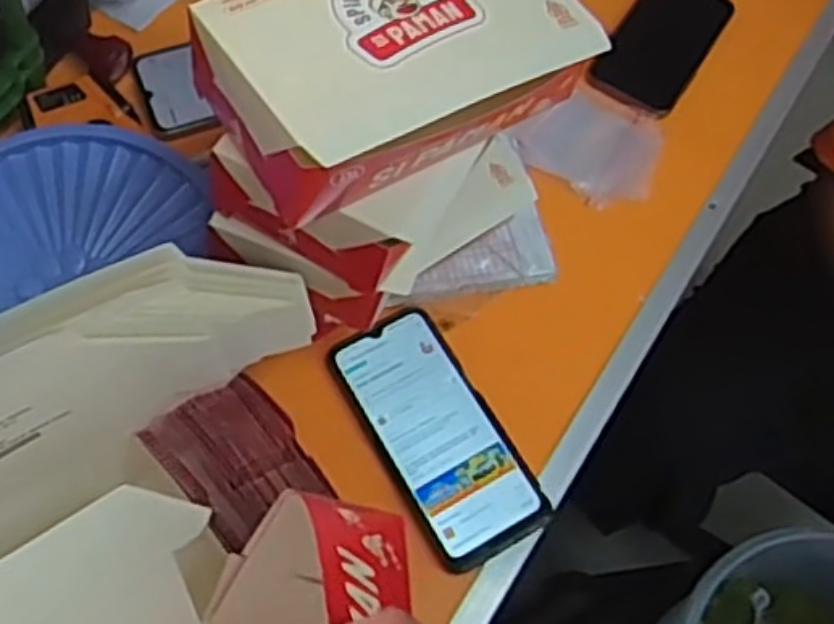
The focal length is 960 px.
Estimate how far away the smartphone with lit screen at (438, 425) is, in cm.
63.9
